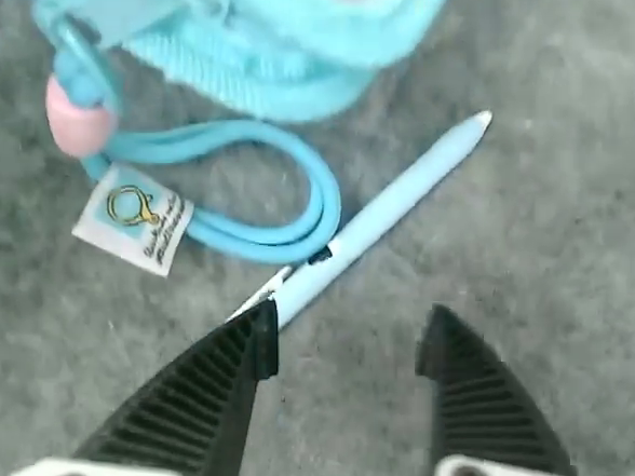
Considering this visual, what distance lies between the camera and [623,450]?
0.552 ft

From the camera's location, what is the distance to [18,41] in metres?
0.170

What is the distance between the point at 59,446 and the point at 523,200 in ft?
0.586

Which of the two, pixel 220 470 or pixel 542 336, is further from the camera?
pixel 542 336

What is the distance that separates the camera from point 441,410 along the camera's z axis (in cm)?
9.3

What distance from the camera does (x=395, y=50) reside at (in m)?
0.095

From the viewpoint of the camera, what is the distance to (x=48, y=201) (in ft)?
0.546

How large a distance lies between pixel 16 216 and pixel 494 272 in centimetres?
16.5

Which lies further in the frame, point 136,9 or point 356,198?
point 356,198

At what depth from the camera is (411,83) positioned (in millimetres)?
176

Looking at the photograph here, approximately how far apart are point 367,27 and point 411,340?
0.110 m

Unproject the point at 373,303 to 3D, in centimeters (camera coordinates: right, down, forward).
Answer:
(1.9, 2.3, 16.9)

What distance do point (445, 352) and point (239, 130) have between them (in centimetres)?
9.9

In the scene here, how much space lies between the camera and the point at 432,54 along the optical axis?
0.580ft

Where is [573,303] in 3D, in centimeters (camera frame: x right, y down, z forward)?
(9.1, 2.3, 17.2)

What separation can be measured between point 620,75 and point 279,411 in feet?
0.568

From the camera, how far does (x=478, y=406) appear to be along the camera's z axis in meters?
0.093

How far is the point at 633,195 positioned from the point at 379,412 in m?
0.120

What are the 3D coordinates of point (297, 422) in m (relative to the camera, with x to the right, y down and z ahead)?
(-0.007, 0.062, 0.164)

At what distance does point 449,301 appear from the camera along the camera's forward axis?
0.558 feet

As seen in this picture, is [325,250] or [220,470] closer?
[220,470]
